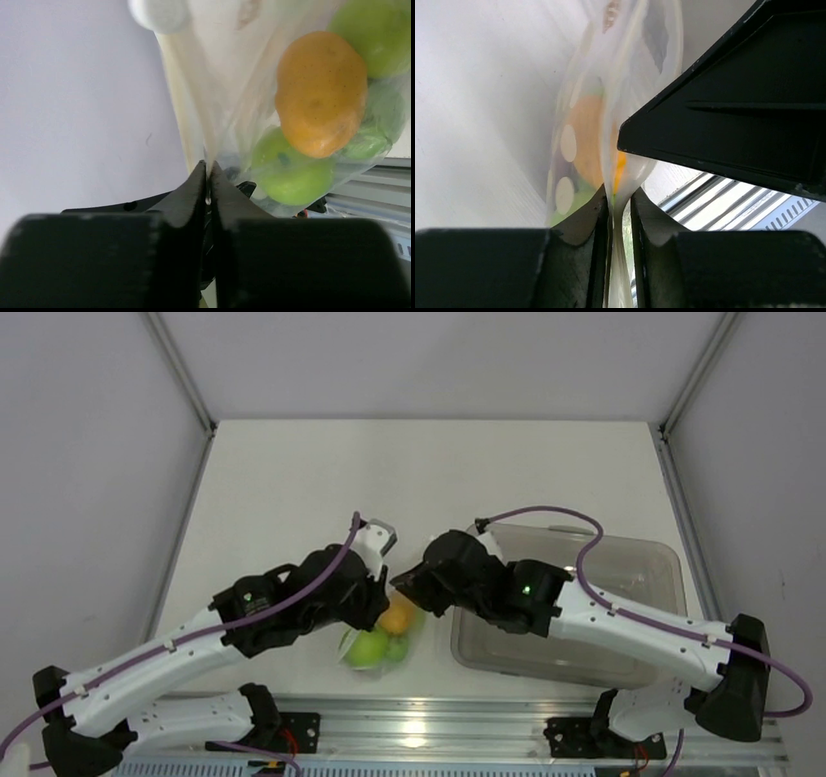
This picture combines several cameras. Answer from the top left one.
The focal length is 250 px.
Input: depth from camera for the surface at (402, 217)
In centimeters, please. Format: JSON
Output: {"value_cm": 30.6}
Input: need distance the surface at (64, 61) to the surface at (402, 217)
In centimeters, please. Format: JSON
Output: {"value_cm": 70.7}
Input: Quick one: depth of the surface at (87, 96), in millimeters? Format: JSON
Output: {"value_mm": 615}
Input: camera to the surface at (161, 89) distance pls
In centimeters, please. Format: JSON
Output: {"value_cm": 70.5}
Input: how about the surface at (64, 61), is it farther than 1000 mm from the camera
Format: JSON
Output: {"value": false}
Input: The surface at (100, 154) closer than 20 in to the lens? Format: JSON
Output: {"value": false}
